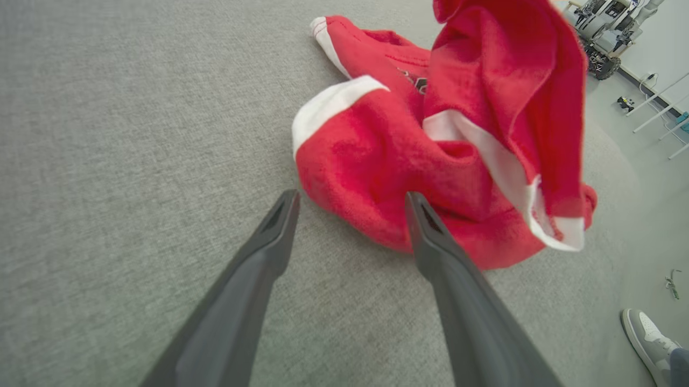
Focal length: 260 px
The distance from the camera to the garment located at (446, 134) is 4.3 inches.
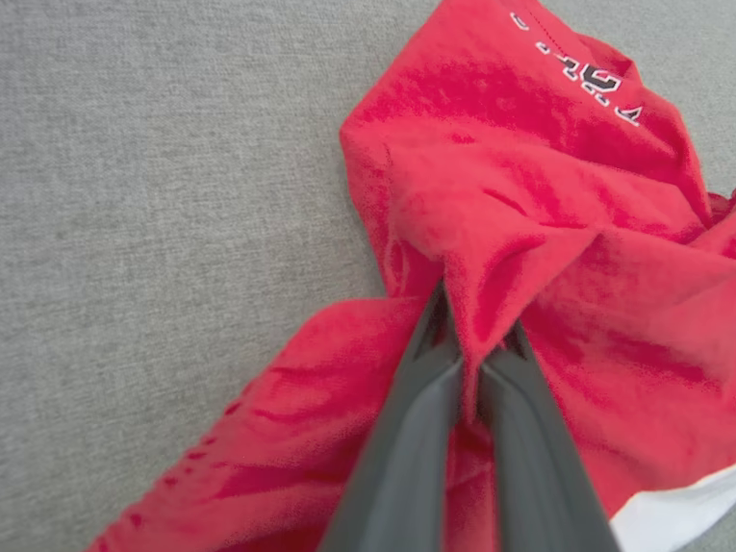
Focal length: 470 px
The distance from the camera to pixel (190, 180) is 6.1 inches.
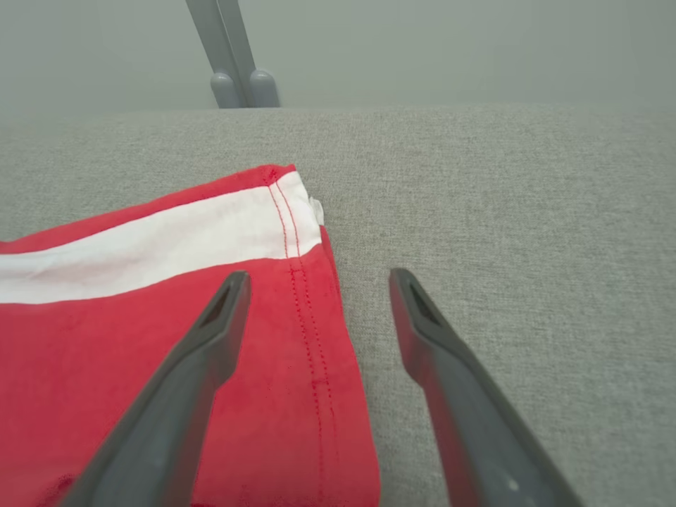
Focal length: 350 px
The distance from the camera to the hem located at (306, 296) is 5.6 inches.
